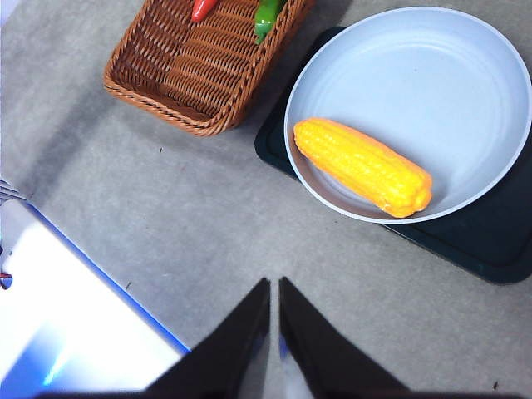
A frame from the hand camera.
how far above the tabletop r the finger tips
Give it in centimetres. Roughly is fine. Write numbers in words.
Twenty-one centimetres
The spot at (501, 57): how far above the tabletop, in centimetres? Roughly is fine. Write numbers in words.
Two centimetres
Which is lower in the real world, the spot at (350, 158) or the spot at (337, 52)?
The spot at (337, 52)
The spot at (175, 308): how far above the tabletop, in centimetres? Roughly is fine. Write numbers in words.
Zero centimetres
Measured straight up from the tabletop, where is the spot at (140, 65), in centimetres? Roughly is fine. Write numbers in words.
Three centimetres
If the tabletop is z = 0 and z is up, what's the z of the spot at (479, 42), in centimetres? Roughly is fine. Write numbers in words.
Two centimetres
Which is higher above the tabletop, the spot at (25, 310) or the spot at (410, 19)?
The spot at (410, 19)
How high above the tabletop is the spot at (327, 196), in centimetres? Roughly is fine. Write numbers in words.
Two centimetres
